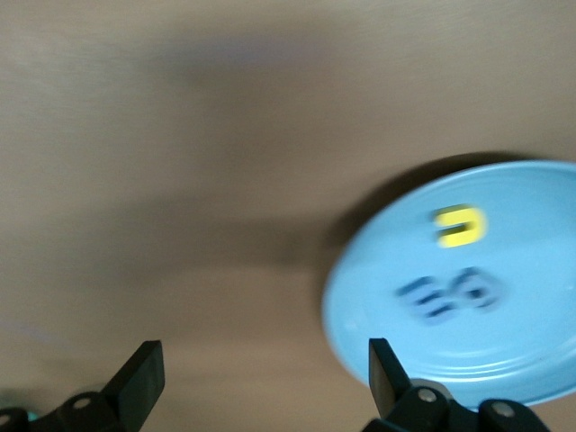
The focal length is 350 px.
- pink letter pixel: not found
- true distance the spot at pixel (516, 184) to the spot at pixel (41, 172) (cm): 28.9
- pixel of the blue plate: (531, 379)
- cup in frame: N
